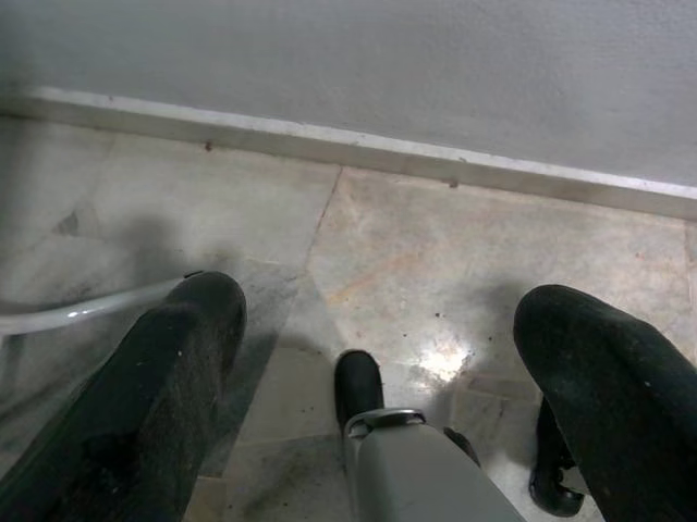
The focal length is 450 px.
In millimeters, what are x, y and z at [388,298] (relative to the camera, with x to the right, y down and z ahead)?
(50, 55, 685)

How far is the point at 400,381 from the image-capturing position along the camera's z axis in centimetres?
66.5

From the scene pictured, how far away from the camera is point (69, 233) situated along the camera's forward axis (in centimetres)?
69.7

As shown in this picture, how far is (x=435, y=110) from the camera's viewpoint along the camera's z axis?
0.527 metres

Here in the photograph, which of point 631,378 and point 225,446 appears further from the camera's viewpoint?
point 225,446

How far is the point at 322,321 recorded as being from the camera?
0.676 meters

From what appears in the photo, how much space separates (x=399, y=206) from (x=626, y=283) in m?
0.384

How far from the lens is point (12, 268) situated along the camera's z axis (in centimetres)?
68.8

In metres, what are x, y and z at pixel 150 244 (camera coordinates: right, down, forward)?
(-0.325, -0.030, 0.692)

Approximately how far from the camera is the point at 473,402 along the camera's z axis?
66.1cm

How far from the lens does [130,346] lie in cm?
6.8

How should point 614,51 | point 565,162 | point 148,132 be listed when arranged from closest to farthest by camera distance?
point 614,51 < point 565,162 < point 148,132

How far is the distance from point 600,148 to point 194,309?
60.6cm

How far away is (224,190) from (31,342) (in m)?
0.370

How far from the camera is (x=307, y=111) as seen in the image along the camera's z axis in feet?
1.893

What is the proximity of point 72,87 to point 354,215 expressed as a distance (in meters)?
0.443

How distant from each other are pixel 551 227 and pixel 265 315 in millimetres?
474

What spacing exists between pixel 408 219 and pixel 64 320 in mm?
510

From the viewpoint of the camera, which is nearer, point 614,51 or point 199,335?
point 199,335

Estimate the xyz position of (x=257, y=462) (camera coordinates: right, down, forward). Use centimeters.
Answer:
(-14.4, 29.0, 63.7)

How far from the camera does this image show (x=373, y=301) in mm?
683

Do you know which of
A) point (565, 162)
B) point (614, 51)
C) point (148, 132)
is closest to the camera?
point (614, 51)

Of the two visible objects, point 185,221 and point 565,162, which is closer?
point 565,162
